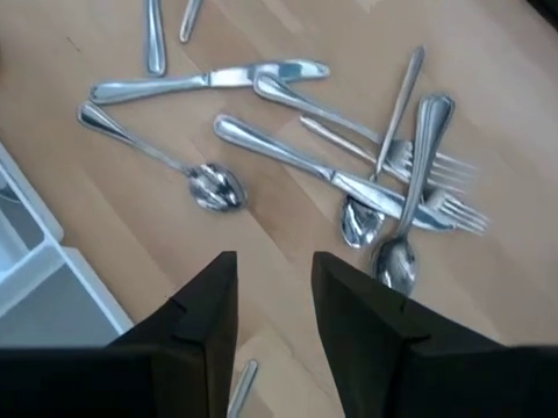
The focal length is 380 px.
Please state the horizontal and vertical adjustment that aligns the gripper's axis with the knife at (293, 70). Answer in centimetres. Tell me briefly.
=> Shift 3.8 cm to the right and 5.3 cm up.
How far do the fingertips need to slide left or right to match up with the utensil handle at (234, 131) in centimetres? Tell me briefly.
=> Estimate: 1.4 cm to the left.
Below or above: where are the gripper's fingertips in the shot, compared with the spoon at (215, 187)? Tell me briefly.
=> In the shot, the gripper's fingertips are below the spoon at (215, 187).
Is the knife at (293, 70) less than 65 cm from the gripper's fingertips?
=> Yes.
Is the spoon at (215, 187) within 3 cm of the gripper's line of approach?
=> No.
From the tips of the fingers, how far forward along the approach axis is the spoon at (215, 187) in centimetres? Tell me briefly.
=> Close to 20.6 cm.
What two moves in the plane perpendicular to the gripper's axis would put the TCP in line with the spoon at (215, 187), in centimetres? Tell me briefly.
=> You'd move 2.9 cm to the left and 3.8 cm down.
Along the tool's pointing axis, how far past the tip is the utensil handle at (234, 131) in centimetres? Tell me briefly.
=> 24.0 cm along the approach axis.
